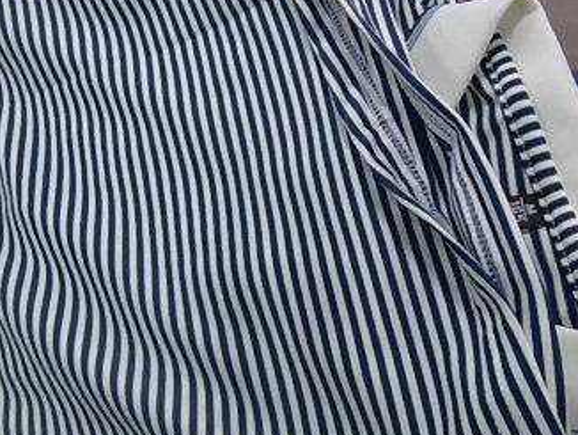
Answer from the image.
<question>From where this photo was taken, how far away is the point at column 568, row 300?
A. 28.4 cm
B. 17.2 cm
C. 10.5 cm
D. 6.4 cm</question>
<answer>A. 28.4 cm</answer>
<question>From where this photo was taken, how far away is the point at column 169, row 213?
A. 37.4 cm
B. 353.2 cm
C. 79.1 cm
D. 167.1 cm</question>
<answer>A. 37.4 cm</answer>
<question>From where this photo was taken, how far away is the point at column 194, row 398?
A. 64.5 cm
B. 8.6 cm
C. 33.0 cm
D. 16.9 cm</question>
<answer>C. 33.0 cm</answer>
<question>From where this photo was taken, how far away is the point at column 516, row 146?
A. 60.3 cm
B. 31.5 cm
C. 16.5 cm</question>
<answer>B. 31.5 cm</answer>
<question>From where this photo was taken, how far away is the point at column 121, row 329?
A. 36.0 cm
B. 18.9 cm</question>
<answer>A. 36.0 cm</answer>
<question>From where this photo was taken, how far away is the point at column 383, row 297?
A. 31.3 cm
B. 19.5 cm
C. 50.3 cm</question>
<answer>A. 31.3 cm</answer>
